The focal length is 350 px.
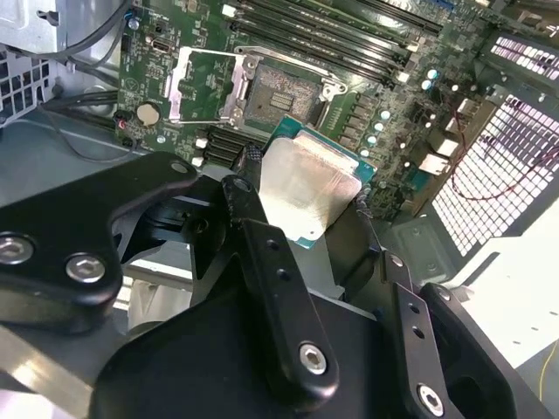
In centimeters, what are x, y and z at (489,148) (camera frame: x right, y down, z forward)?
(16.8, -4.7, 27.3)

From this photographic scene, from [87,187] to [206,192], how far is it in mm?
37

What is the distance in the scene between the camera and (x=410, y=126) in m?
0.323

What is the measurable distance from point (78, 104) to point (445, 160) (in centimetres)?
34.6

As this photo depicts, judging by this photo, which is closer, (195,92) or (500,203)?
(500,203)

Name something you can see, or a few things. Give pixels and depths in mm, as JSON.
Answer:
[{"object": "cpu cover", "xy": [205, 82], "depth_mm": 305}]

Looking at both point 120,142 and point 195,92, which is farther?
point 120,142

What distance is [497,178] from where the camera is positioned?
256 mm

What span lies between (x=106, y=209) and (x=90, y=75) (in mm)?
307

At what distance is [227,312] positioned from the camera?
7.1cm

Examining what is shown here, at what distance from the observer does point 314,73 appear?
29.6 cm

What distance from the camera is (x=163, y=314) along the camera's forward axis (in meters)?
0.398

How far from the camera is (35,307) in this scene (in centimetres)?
5.4

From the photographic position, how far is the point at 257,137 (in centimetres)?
33.2

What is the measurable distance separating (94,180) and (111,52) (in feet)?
0.909

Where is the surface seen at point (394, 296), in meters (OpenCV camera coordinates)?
(0.032, 0.024, 0.095)

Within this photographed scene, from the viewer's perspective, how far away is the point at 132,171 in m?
0.091

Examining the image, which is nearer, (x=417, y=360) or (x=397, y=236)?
(x=417, y=360)
